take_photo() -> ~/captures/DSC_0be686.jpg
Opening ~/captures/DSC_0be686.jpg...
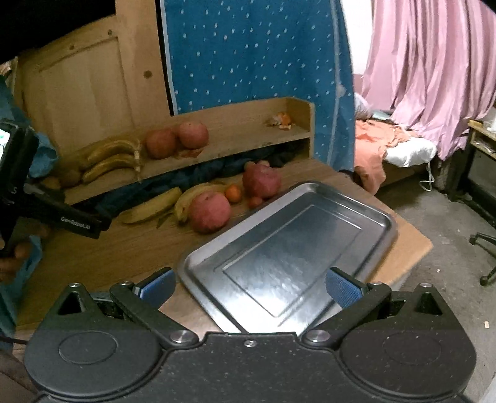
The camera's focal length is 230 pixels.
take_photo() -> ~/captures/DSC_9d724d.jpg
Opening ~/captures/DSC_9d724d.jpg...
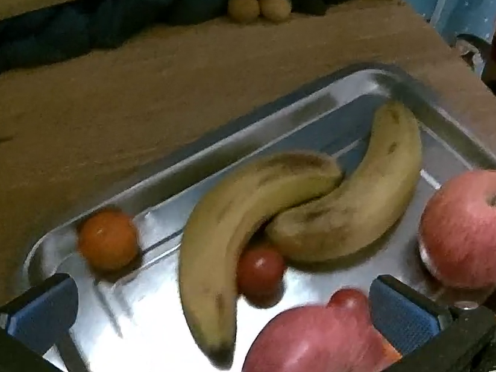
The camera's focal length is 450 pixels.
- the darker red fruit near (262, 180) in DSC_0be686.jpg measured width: 0.07 m
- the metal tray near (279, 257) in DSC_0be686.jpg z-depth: 0.31 m
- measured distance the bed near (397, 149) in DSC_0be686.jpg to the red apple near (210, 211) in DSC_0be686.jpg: 1.48 m
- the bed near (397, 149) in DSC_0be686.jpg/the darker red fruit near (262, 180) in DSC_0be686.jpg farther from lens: the bed
